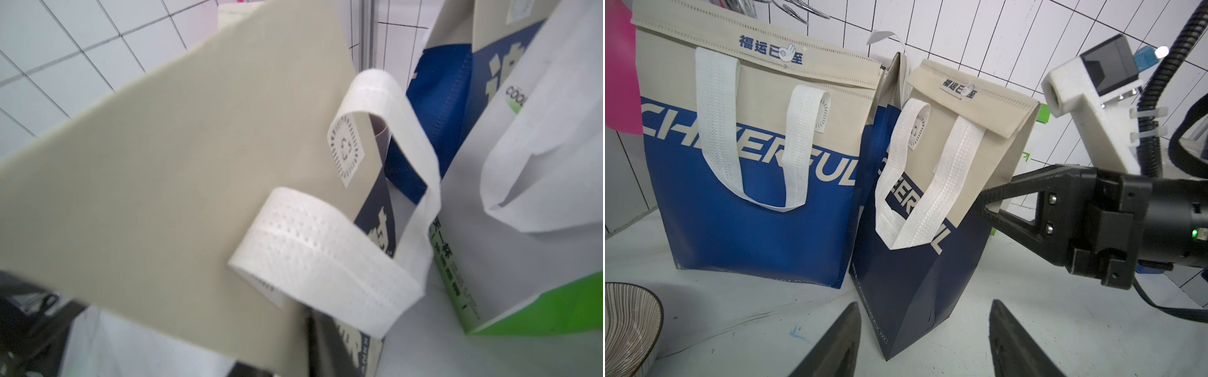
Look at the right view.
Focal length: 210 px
Distance from the fingertips to the navy takeout bag seen at (916, 261): 0.091 metres.
Along the gripper's pointing direction, the bigger blue bag seen at (736, 212) lies ahead of the fingertips by 0.100 metres.
Measured against the claw, the bigger blue bag seen at (736, 212) lies left.
